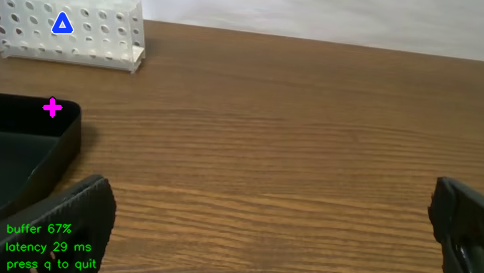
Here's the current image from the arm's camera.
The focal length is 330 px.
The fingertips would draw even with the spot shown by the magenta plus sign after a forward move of eight inches.
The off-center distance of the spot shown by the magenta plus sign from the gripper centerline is nine inches to the left.
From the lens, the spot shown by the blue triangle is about sixteen inches away.
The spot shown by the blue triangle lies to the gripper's left.
